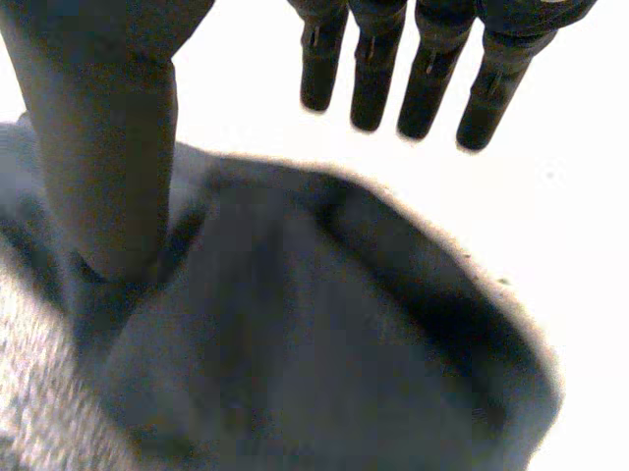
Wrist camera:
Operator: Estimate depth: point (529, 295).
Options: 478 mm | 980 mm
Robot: 478 mm
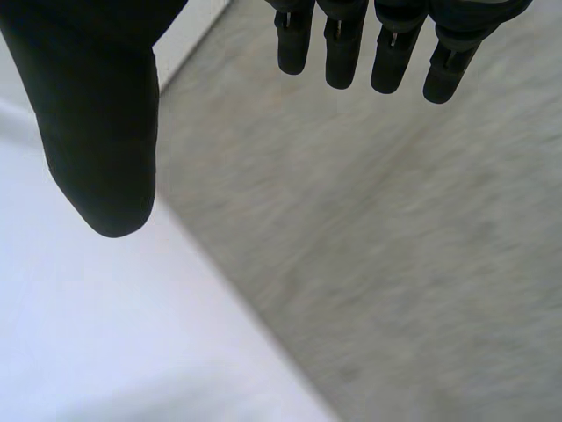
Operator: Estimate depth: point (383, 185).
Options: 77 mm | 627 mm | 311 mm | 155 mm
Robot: 627 mm
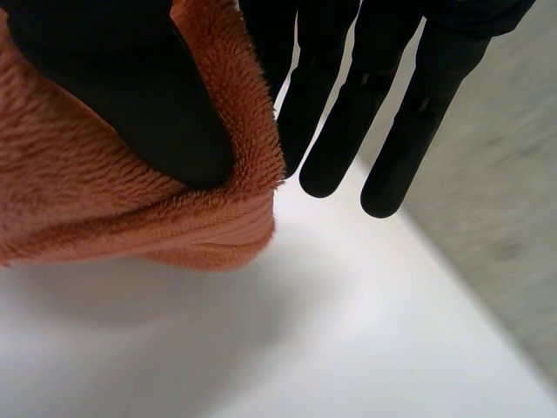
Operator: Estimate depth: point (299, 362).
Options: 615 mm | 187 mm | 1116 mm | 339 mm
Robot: 187 mm
